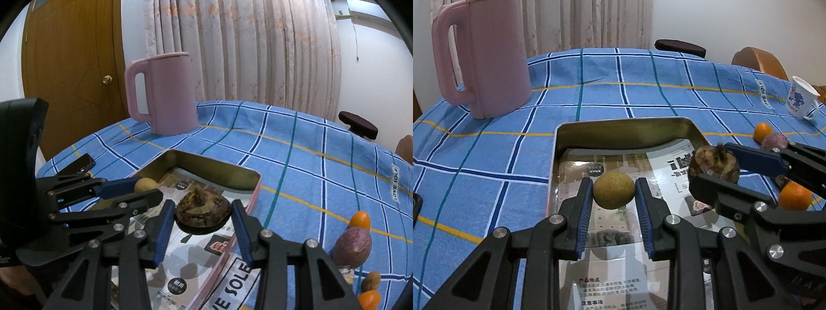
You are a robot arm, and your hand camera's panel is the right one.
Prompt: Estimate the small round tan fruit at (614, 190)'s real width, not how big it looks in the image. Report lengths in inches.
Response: 1.0 inches

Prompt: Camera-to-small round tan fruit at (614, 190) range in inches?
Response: Approximately 4.2 inches.

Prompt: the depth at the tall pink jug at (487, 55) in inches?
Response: Roughly 9.0 inches from the viewpoint.

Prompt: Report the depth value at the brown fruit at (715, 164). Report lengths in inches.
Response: Maybe 4.2 inches.

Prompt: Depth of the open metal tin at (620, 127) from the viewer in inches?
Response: Looks like 7.9 inches.

